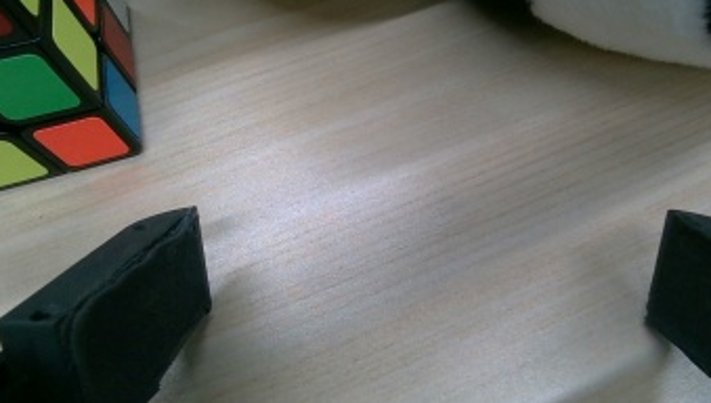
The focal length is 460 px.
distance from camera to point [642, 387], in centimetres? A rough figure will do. Close to 9 centimetres.
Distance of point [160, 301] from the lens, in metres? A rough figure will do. The depth is 0.07 metres.
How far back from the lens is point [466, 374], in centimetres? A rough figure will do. Around 9 centimetres.
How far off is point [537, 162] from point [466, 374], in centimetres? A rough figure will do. They're about 5 centimetres apart.
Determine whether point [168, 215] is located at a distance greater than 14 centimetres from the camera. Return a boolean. false
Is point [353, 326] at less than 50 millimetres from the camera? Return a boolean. false
